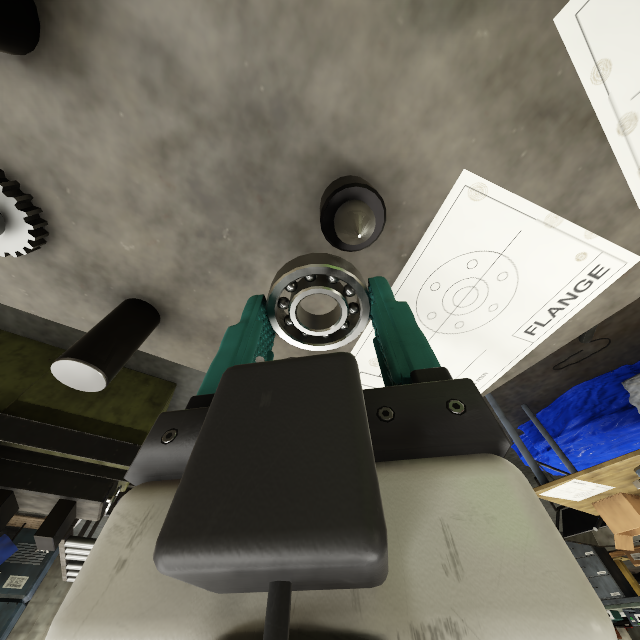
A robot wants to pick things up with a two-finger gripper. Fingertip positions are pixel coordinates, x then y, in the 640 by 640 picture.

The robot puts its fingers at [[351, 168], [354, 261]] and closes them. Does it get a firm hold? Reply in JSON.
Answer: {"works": true}

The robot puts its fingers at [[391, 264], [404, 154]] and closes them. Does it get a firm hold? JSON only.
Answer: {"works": false, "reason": "misses"}

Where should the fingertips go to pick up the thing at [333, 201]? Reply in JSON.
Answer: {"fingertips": [[322, 236], [387, 203]]}

